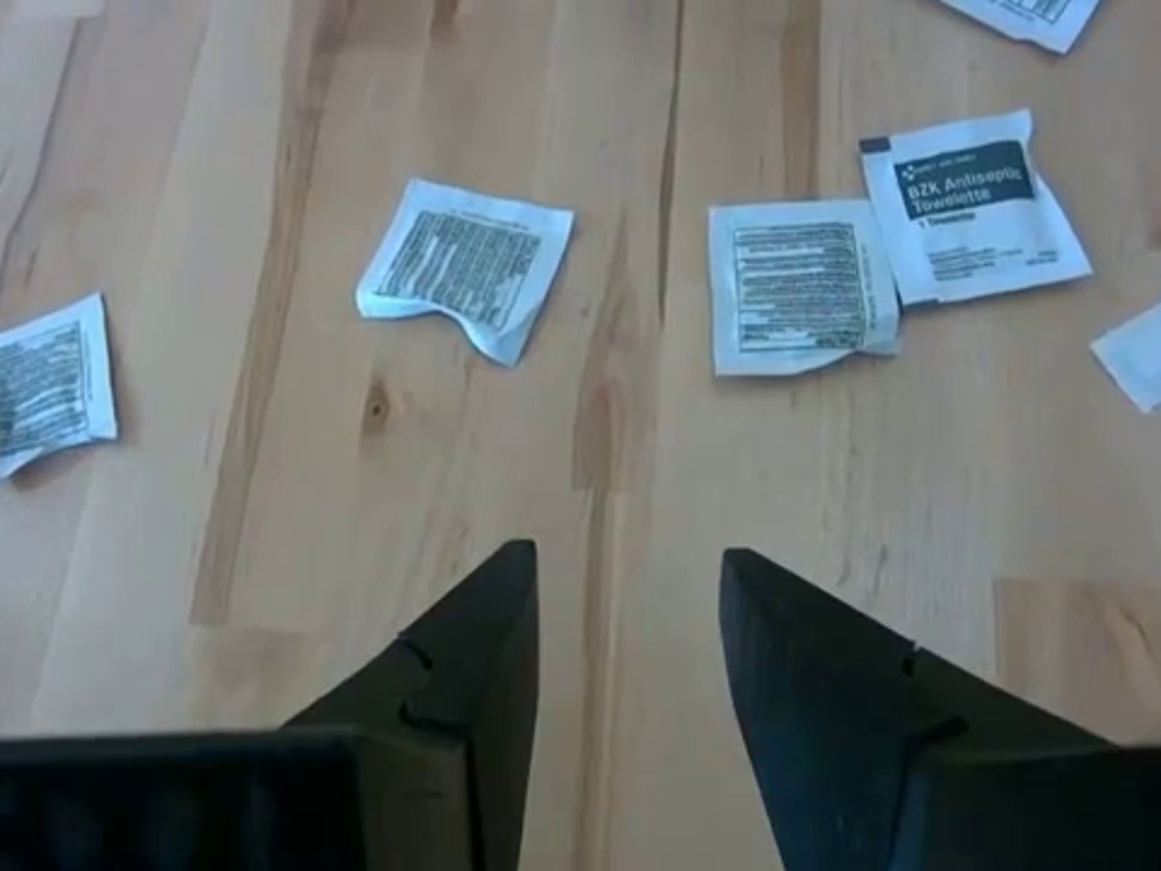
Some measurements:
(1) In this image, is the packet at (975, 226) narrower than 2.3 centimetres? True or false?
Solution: false
